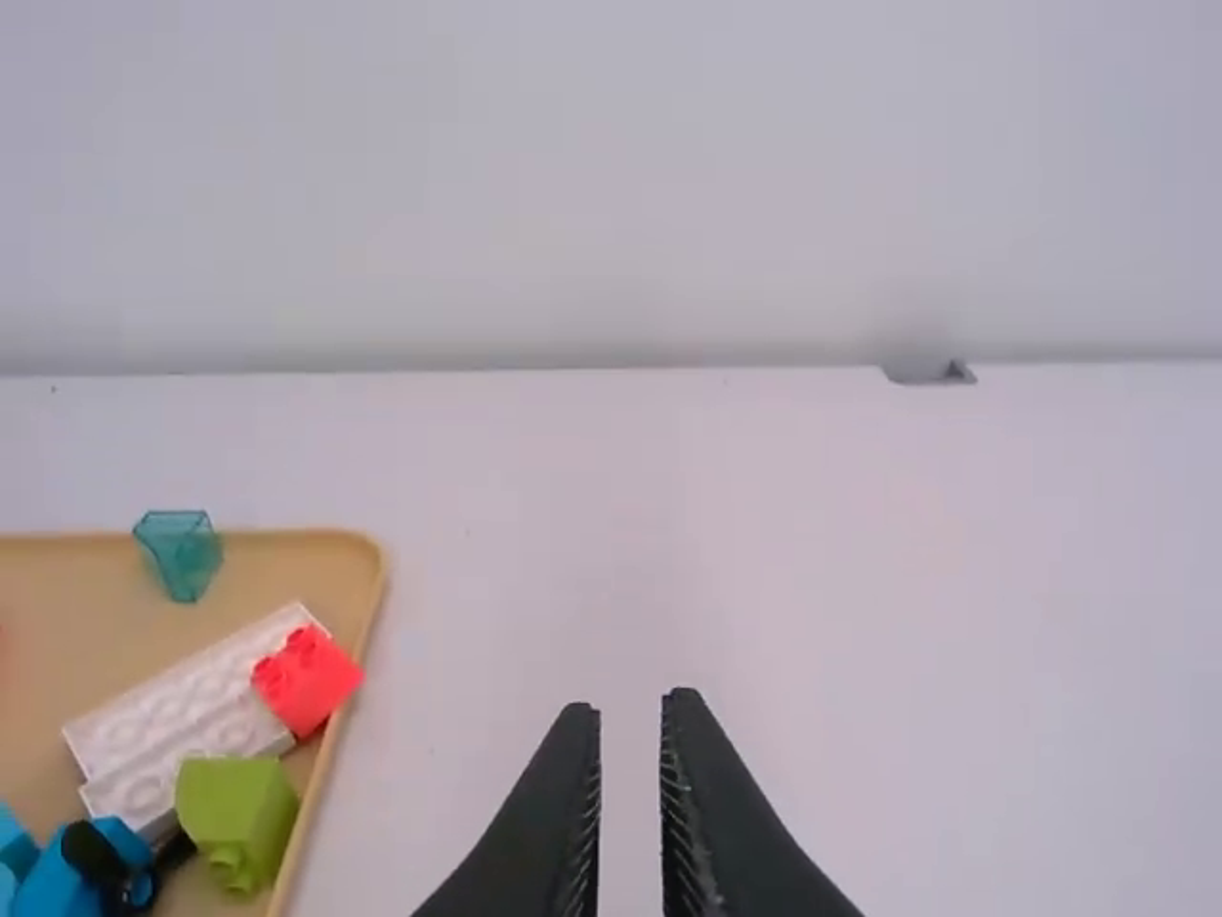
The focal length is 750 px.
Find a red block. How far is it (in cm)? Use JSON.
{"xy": [306, 679], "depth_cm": 29.1}
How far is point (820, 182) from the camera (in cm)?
51.6
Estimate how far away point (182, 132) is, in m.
0.482
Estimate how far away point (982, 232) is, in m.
0.540
